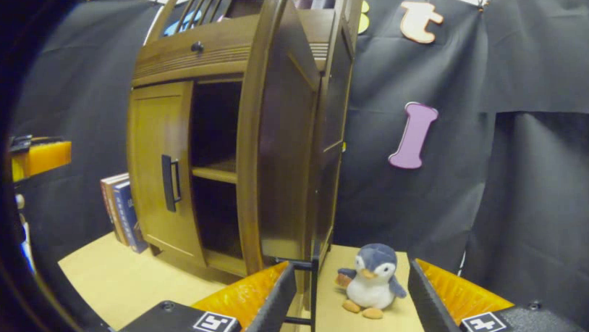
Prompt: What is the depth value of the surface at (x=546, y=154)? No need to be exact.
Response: The camera sees the surface at (x=546, y=154) at a depth of 0.33 m.

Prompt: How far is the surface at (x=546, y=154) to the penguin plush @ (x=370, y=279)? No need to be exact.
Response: The real-world distance between the surface at (x=546, y=154) and the penguin plush @ (x=370, y=279) is approximately 0.62 m.

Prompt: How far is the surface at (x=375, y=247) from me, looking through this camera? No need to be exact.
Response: Relative to the camera, the surface at (x=375, y=247) sits at a depth of 0.46 m.

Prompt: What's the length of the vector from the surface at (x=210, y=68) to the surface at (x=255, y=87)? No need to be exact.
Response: The distance of the surface at (x=210, y=68) from the surface at (x=255, y=87) is about 0.40 m.

